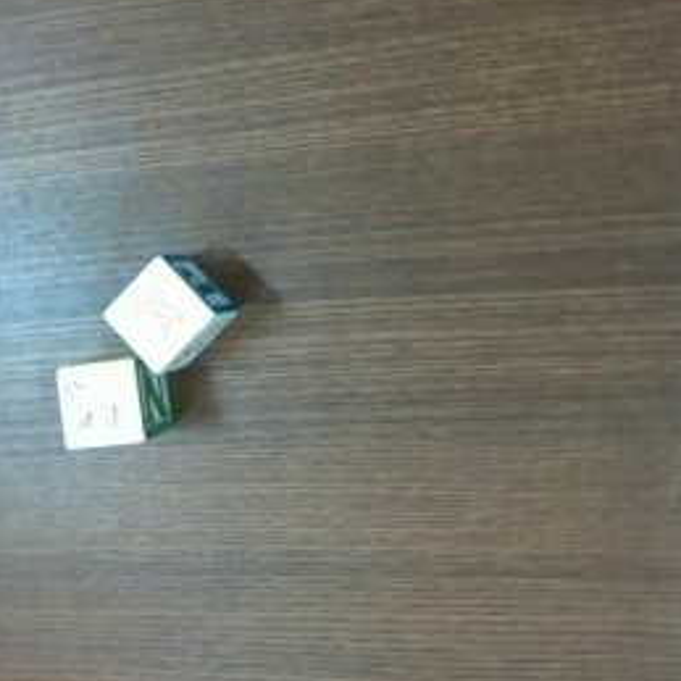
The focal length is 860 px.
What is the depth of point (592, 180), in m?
0.296
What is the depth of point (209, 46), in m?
0.325
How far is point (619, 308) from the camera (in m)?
0.294
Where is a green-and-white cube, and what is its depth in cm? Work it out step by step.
Location: (114, 398)
Edges: (60, 411), (167, 395)
Size in pixels = √((167 − 60)² + (411 − 395)²) = 108 px
Real size ≈ 3.7 cm
Distance = focal length × real size / size in pixels = 860 × 3.7 / 108 = 29.5 cm
